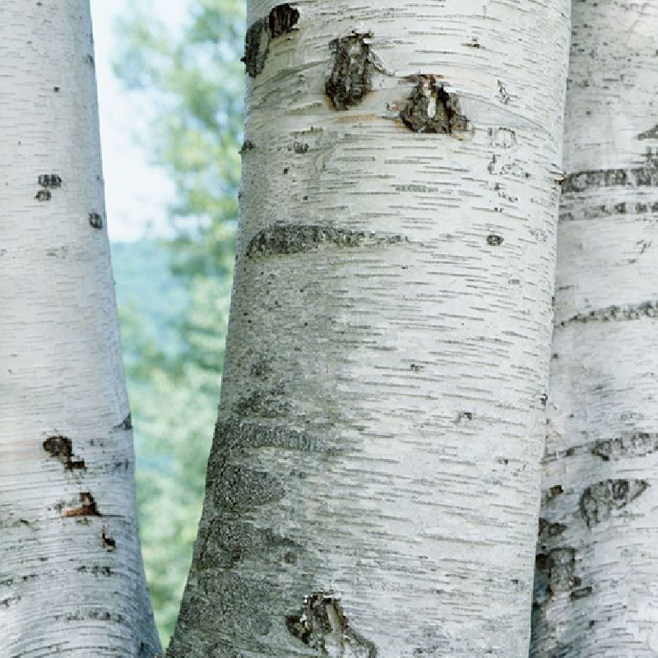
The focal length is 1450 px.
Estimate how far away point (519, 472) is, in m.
1.20
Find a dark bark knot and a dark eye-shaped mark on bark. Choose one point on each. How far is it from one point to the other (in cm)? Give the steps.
Dark bark knot: at (350, 71), depth ≈ 120.0 cm
Dark eye-shaped mark on bark: at (433, 108), depth ≈ 118.4 cm
Difference in the image plane ≈ 7.5 cm
Depth difference = 120.0 - 118.4 = 1.6 cm
Total distance = √(difference in the image plane² + depth difference²) = √(7.5² + 1.6²) = 7.7 cm
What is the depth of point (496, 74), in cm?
120.7
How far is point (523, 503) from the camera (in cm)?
120.7
